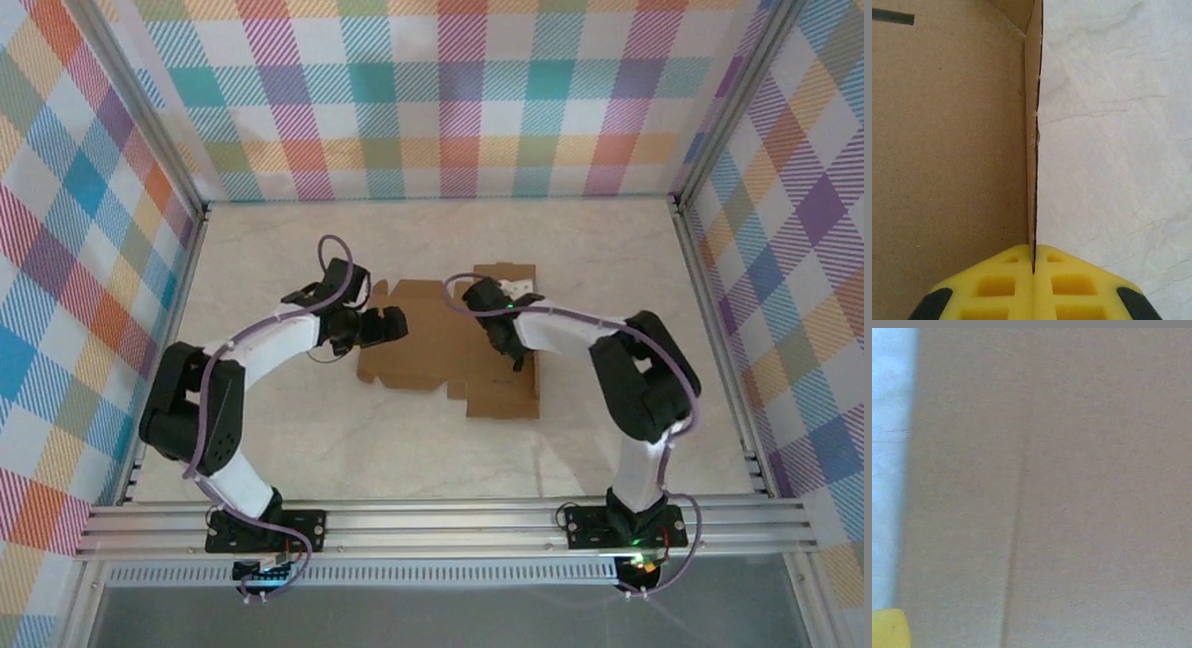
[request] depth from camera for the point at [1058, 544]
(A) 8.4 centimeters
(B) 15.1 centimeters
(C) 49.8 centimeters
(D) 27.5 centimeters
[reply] (B)
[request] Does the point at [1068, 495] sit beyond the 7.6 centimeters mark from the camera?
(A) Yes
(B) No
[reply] (A)
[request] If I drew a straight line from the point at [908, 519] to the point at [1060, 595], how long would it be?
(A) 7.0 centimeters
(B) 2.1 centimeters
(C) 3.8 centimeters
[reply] (A)
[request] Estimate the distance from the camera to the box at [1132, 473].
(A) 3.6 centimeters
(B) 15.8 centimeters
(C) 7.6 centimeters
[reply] (B)
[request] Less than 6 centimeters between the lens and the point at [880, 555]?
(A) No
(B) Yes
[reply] (A)
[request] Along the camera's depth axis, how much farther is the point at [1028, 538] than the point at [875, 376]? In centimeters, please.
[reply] 2.1 centimeters.
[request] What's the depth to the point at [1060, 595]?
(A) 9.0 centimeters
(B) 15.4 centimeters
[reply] (B)
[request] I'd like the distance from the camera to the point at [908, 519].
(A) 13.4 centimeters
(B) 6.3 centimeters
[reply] (A)
